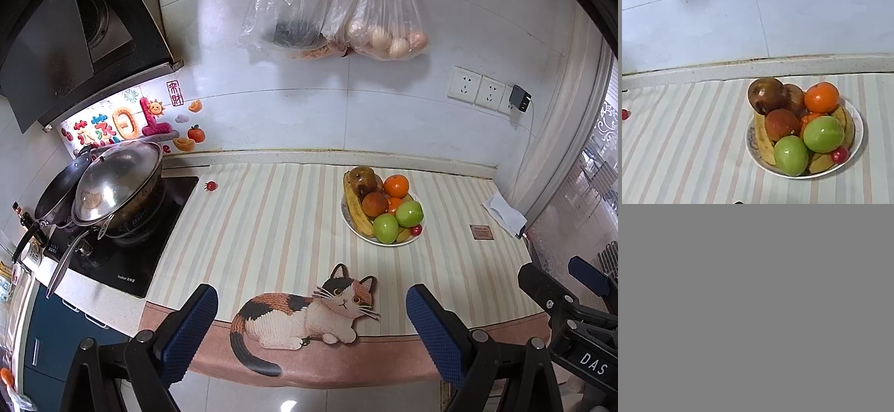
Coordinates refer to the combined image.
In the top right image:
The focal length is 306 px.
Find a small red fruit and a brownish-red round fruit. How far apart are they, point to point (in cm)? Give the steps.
Small red fruit: pixel (839, 155), depth: about 46.8 cm
Brownish-red round fruit: pixel (782, 124), depth: about 48.0 cm
Offset across the image: about 10.1 cm
Depth offset = 48.0 - 46.8 = 1.2 cm
Total distance = sqrt(offset across the image^2 + depth offset^2) = sqrt(10.1^2 + 1.2^2) = 10.2 cm
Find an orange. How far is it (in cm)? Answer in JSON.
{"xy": [821, 98], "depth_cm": 52.4}
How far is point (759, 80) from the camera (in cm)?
50.6
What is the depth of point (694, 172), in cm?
53.9
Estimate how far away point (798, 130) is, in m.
0.497
